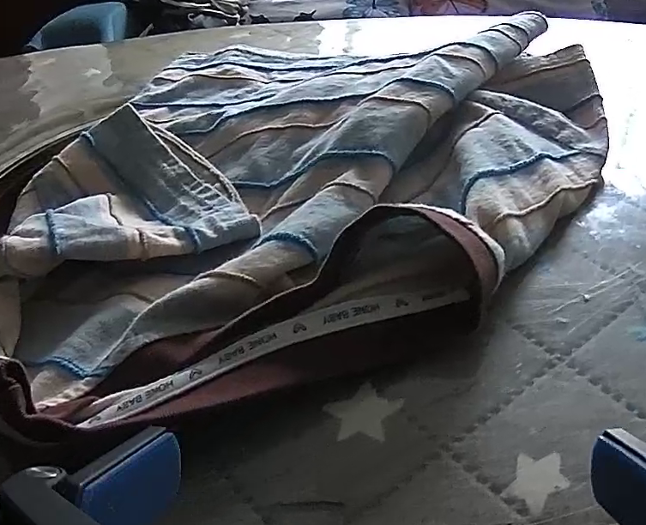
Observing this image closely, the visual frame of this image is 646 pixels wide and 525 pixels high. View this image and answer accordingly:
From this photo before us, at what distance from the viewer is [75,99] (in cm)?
49.6

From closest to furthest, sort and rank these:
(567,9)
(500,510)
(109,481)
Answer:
(109,481) → (500,510) → (567,9)

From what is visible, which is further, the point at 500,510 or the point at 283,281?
the point at 283,281

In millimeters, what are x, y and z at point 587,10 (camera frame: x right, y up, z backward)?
(790, 780, -1714)

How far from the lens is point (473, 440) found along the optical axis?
178 millimetres

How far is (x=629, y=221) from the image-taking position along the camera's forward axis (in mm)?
270

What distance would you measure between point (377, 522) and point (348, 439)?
0.030 metres

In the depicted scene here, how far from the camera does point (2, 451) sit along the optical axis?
0.189m

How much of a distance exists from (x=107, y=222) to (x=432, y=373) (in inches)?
5.64

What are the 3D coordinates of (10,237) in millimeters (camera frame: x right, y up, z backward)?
(-121, 10, -225)

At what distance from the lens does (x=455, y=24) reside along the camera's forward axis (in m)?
0.577

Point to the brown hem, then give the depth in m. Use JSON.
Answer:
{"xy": [257, 365], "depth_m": 0.190}

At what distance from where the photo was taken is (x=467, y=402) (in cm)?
19.0

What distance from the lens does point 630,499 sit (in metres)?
0.099

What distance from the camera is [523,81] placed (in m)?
0.345

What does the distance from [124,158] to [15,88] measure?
340 millimetres

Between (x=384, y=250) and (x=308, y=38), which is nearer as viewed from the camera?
(x=384, y=250)

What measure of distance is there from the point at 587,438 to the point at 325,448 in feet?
0.259
